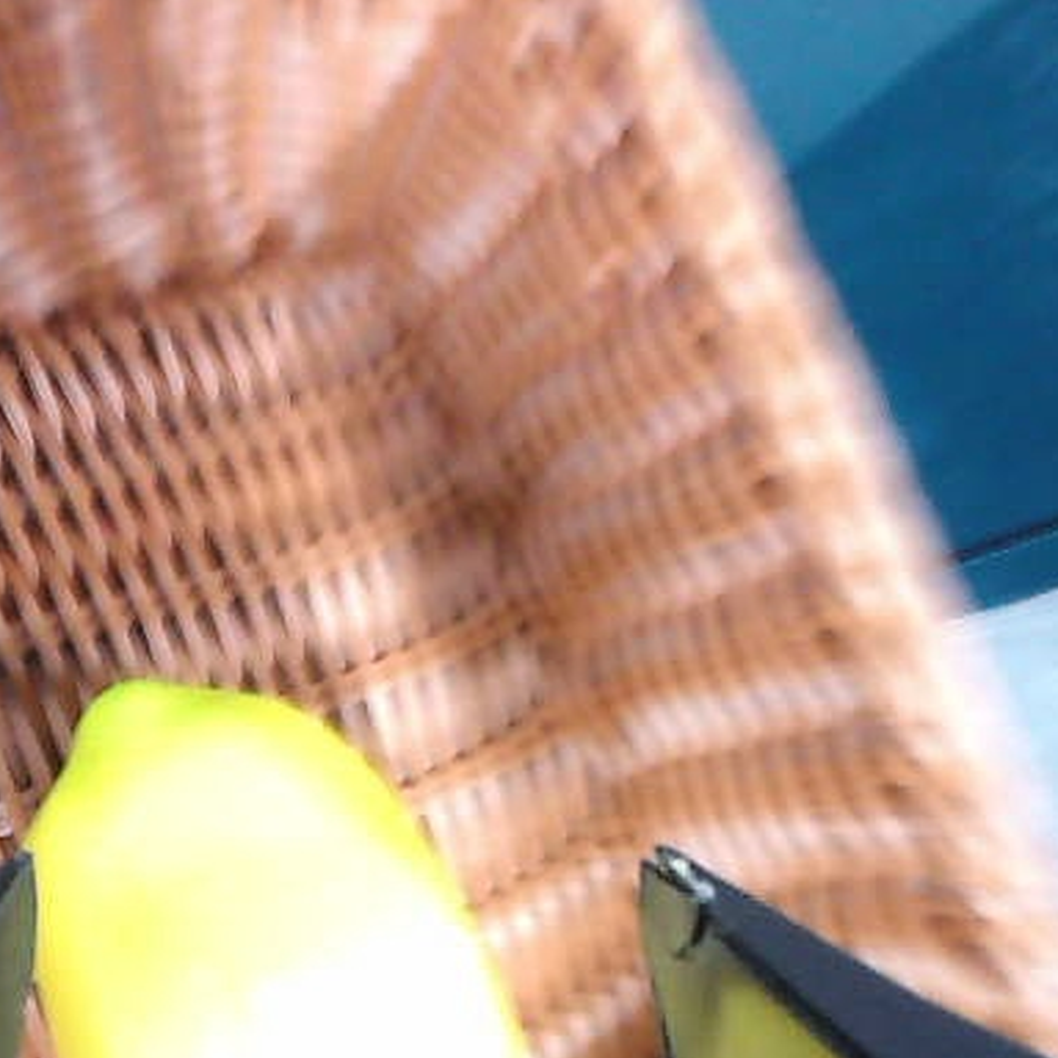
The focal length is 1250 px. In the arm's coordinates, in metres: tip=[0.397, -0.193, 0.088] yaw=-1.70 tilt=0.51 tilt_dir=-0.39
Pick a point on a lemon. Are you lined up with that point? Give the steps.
Lemon: pixel (272, 1001)
Spot straight below the gripper: (283, 864)
Offset right in the image ≈ -0.010 m
Offset up in the image ≈ -0.006 m
Image right, in the arm's axes = (cos(yaw), sin(yaw)) = (cos(-1.70), sin(-1.70)) = (-0.129, -0.992)
Image up, in the arm's axes = (-sin(yaw), cos(yaw)) = (0.992, -0.129)
Move = offset right × image right + offset up × image up = -0.010 × (-0.129, -0.992) + (-0.006) × (0.992, -0.129) = (-0.005, 0.011) m
Target = tip + move = (0.397, -0.193) + (-0.005, 0.011) = (0.392, -0.182) m
Distance to move = √((-0.005)² + 0.011²) = 0.012 m
Lined up (within 0.02 m)? 0.012 < 0.02, so yes
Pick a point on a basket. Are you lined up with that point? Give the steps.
Basket: pixel (352, 529)
Spot straight below the gripper: (283, 864)
Offset right in the image ≈ 0.012 m
Offset up in the image ≈ 0.055 m
Image right, in the arm's axes = (cos(yaw), sin(yaw)) = (cos(-1.70), sin(-1.70)) = (-0.129, -0.992)
Image up, in the arm's axes = (-sin(yaw), cos(yaw)) = (0.992, -0.129)
Move = offset right × image right + offset up × image up = 0.012 × (-0.129, -0.992) + 0.055 × (0.992, -0.129) = (0.053, -0.019) m
Target = tip + move = (0.397, -0.193) + (0.053, -0.019) = (0.450, -0.212) m
Distance to move = √(0.053² + (-0.019)²) = 0.056 m
Lined up (within 0.02 m)? 0.056 ≥ 0.02, so no
